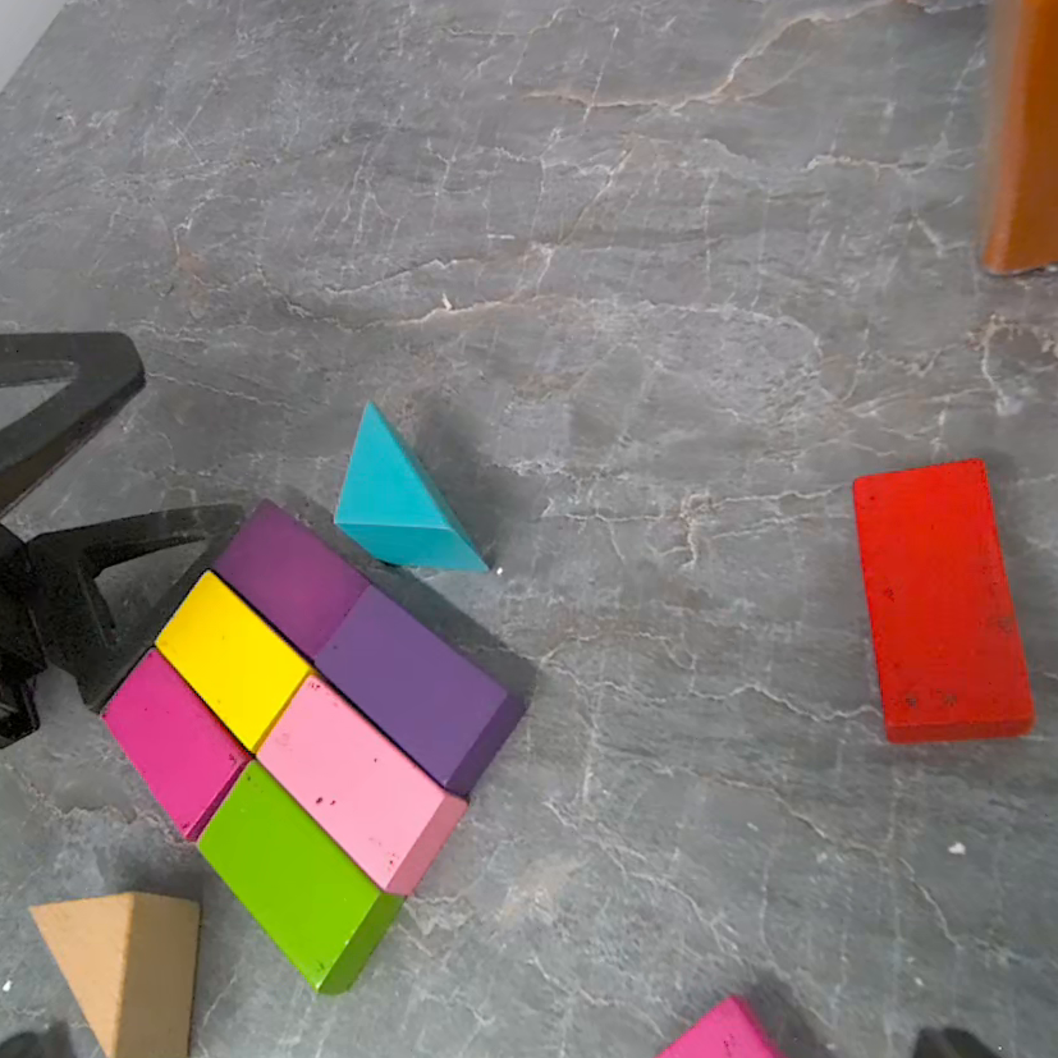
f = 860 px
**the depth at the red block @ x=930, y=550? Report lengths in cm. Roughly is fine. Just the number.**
20

